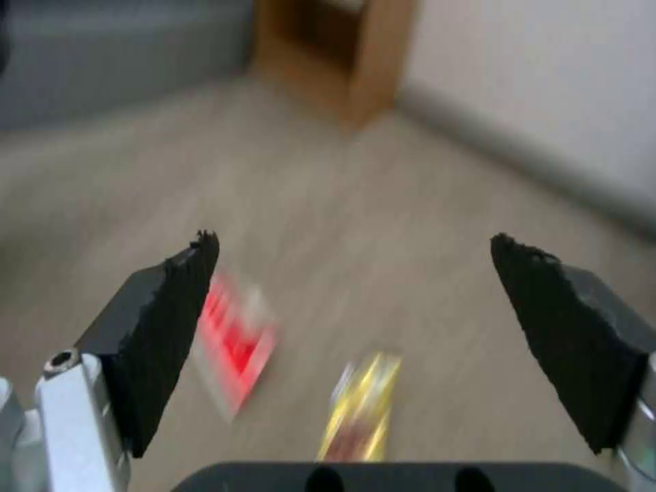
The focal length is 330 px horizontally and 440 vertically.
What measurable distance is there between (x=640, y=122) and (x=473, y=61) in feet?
1.422

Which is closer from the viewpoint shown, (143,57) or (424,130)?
(143,57)

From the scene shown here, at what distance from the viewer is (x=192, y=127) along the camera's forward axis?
758 millimetres

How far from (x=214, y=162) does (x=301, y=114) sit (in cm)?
28.5

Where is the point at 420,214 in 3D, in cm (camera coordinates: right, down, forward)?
(19.3, -5.0, 70.6)

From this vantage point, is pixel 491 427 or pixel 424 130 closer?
pixel 491 427

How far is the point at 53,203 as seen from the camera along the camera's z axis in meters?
0.550

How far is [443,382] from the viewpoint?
0.477 meters

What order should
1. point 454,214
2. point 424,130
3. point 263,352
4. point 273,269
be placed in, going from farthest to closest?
point 424,130, point 454,214, point 273,269, point 263,352

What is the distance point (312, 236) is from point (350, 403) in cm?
25.2

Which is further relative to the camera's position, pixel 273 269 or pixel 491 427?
pixel 273 269

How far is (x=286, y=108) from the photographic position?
890 mm

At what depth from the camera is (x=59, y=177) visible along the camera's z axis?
0.589 metres

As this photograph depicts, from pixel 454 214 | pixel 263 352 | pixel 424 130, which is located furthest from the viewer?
pixel 424 130

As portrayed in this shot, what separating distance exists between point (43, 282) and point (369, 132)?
2.336ft

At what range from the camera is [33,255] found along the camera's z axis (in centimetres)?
48.4

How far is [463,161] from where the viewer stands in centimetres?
88.2

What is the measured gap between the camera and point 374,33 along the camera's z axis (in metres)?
0.850

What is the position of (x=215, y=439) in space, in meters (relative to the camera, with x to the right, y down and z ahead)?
(-0.131, 0.166, 0.381)

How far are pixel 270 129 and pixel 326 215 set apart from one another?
0.878 ft

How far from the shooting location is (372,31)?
0.839 meters

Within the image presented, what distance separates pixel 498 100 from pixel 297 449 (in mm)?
979

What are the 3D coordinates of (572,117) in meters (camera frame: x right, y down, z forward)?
(0.674, -0.267, 0.917)
